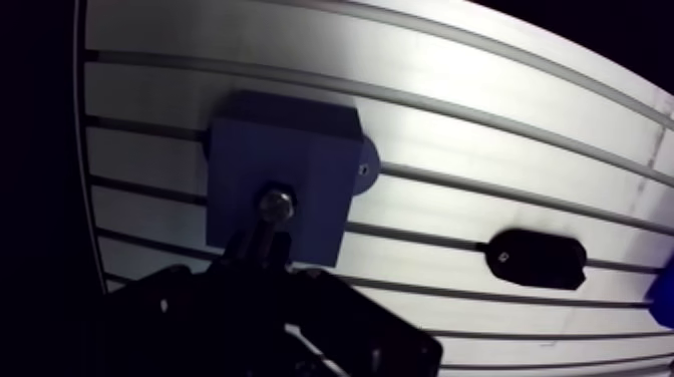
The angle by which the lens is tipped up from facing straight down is 25 degrees.
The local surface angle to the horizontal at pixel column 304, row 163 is 0 degrees.
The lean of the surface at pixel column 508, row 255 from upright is 64 degrees.
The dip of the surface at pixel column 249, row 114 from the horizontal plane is 89 degrees.
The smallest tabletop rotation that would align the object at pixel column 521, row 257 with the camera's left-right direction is 1 degree.
